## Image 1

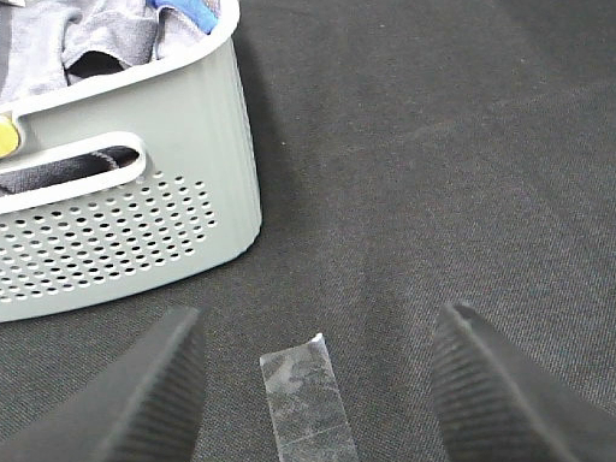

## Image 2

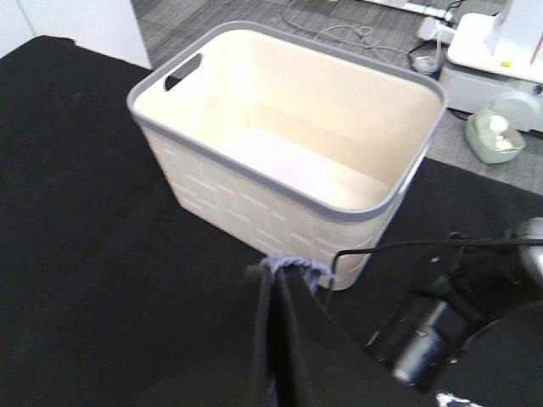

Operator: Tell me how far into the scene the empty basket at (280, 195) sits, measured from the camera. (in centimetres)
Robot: 45.9
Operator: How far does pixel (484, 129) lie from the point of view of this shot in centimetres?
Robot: 167.0
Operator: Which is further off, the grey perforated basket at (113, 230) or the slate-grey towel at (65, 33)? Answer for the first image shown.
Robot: slate-grey towel
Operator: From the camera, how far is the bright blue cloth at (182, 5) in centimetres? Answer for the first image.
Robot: 52.1
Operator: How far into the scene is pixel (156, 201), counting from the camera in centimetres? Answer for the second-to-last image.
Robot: 36.3
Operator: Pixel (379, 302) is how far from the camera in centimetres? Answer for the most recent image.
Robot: 56.1
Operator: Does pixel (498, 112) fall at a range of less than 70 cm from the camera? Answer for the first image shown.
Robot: yes
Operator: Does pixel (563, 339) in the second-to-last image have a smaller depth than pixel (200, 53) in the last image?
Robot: yes
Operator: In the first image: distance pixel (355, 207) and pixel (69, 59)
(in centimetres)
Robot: 25.3
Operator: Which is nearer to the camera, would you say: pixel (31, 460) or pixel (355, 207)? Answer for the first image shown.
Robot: pixel (31, 460)
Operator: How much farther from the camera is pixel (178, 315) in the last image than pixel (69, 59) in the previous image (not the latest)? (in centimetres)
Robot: 9.9
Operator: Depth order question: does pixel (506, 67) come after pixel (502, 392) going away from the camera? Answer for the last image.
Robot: yes
